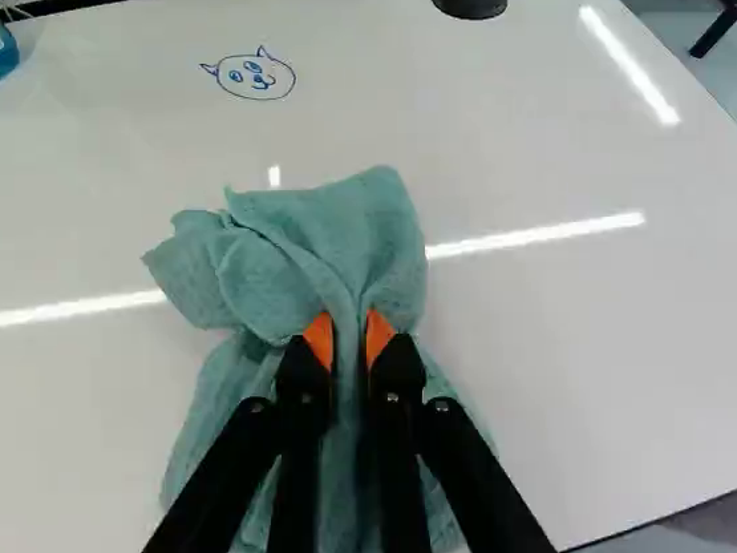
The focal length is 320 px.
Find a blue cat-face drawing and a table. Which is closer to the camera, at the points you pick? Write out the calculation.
Blue cat-face drawing: pixel (256, 77), depth ≈ 32.1 cm
Table: pixel (547, 326), depth ≈ 21.5 cm
Compare the depths: 21.5 < 32.1
Closer: table
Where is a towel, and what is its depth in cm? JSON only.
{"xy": [335, 225], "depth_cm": 19.0}
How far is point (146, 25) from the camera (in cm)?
36.0
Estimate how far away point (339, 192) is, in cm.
20.0
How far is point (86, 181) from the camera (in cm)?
26.9
